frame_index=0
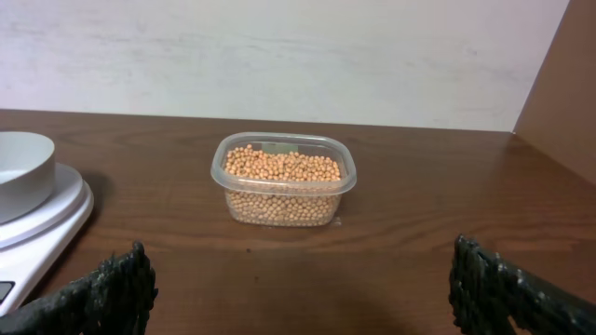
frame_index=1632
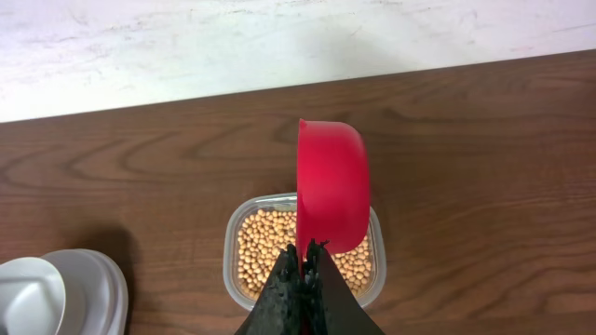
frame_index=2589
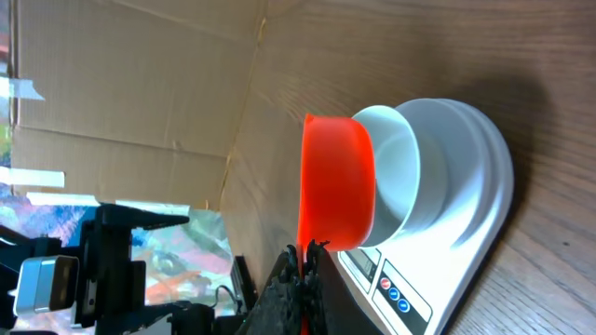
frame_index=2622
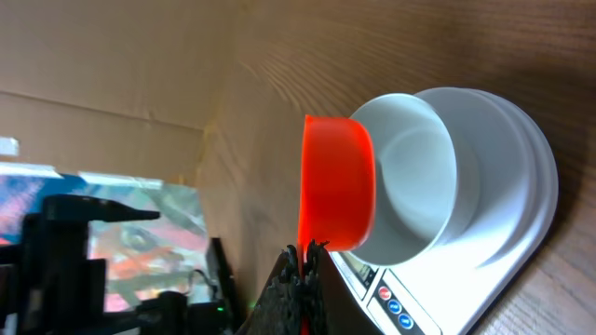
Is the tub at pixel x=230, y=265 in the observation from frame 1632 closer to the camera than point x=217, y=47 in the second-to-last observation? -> yes
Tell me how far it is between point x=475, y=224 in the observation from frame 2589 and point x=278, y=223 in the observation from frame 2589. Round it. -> roughly 0.43 m
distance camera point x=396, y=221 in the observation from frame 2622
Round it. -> roughly 0.24 m
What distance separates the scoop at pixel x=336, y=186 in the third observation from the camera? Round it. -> roughly 0.11 m
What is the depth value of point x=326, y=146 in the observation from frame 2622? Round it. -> roughly 0.12 m
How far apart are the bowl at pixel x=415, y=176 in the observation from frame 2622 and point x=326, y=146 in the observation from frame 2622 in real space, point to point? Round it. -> roughly 0.14 m
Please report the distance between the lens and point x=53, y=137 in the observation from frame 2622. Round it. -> roughly 0.82 m
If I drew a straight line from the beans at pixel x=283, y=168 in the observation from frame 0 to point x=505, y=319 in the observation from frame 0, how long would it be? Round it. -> roughly 0.30 m
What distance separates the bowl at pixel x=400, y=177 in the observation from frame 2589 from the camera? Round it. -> roughly 0.27 m
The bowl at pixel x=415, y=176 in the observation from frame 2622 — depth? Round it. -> roughly 0.23 m
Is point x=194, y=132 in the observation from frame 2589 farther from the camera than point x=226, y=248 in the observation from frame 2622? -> yes
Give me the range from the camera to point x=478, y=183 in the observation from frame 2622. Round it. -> roughly 0.19 m
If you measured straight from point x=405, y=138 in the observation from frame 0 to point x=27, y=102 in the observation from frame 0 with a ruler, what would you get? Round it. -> roughly 0.72 m
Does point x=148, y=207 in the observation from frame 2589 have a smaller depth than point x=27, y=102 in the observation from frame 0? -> no
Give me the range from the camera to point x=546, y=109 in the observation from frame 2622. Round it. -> roughly 0.20 m
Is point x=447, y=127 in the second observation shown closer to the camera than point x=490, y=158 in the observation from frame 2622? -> no
